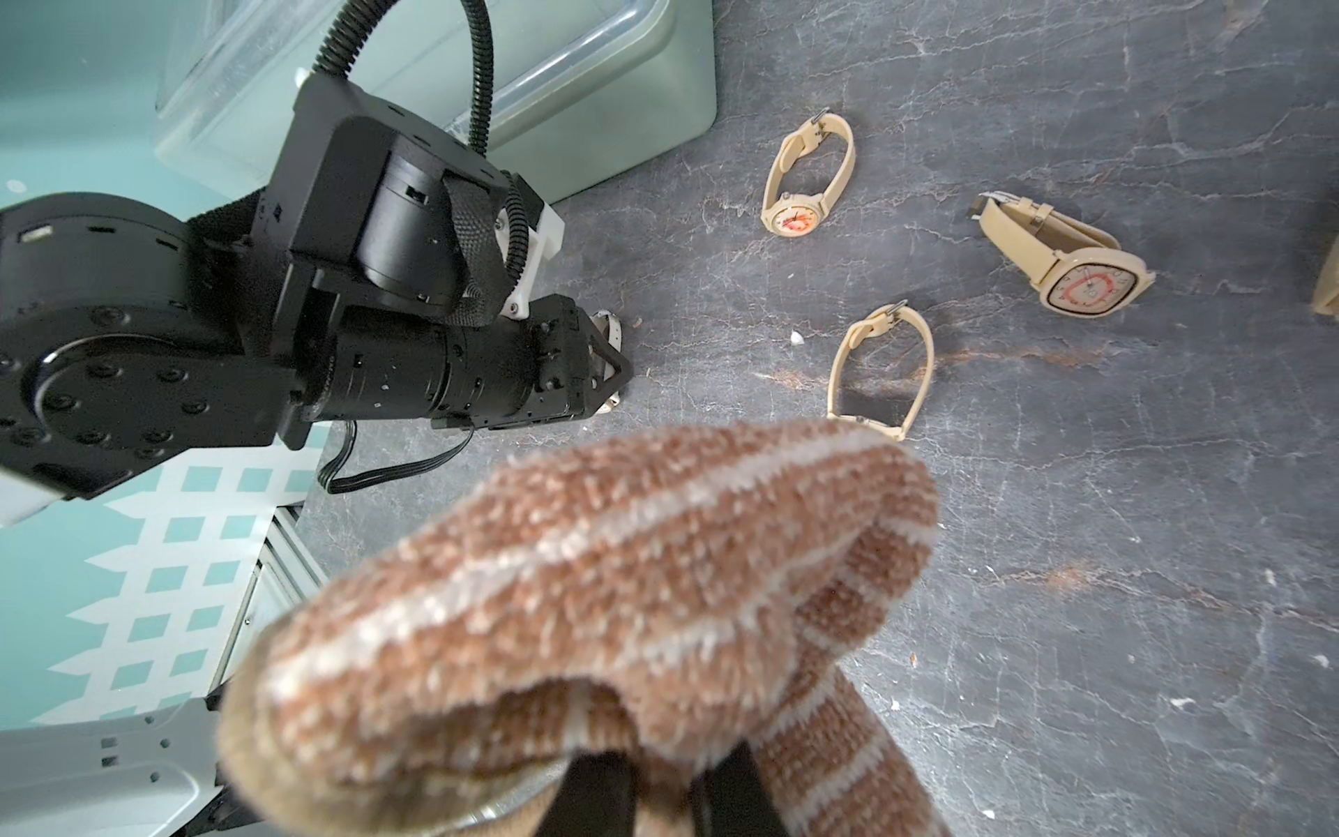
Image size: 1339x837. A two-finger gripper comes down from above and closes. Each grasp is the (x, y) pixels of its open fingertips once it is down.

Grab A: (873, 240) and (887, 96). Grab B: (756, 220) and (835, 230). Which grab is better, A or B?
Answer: B

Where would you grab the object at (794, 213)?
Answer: [[761, 179], [868, 179]]

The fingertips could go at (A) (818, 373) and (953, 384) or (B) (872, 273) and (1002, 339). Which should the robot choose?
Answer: A

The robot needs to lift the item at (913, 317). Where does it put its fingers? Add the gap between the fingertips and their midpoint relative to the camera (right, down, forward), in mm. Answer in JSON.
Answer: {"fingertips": [[809, 384], [953, 338]], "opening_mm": 80, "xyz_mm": [128, -25, 276]}

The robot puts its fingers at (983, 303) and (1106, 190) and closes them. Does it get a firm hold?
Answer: Yes

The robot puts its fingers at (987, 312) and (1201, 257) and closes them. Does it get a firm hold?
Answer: Yes

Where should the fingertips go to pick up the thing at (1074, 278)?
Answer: [[994, 289], [1119, 206]]

